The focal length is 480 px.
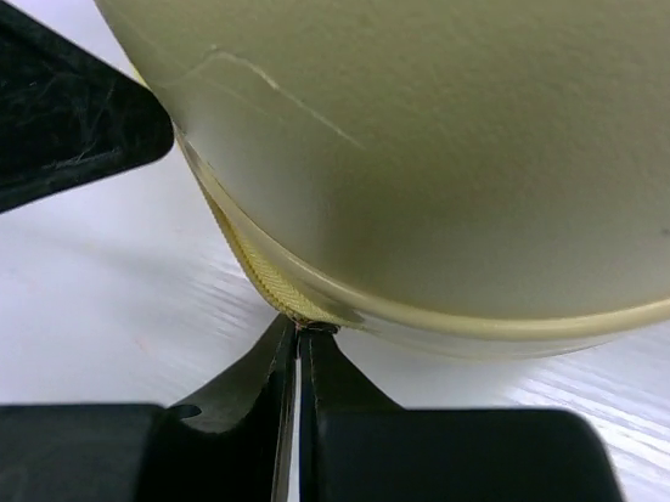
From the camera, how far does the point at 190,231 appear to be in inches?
10.44

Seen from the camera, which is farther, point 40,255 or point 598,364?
point 40,255

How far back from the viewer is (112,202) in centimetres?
28.1

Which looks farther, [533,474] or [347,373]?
[347,373]

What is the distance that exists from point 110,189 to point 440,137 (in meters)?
0.264

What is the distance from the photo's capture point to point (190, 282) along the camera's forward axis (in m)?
0.253

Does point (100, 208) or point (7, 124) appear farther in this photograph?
point (100, 208)

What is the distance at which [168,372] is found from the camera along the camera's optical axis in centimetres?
23.7

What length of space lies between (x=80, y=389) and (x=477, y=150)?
0.798ft

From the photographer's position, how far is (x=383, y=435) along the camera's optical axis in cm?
3.2

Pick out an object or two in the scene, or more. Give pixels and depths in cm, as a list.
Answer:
- luggage [472,124]: 6.9 cm

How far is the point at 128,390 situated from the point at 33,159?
0.187 m

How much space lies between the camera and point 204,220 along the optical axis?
0.874 ft

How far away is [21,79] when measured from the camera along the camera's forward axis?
7.8 centimetres

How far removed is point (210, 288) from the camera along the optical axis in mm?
250

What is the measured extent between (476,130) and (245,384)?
0.193 feet

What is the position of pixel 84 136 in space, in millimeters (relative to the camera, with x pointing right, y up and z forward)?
(-46, 21, 86)

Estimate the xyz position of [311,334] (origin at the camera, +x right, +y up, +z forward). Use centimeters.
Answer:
(-0.6, -2.1, 12.2)
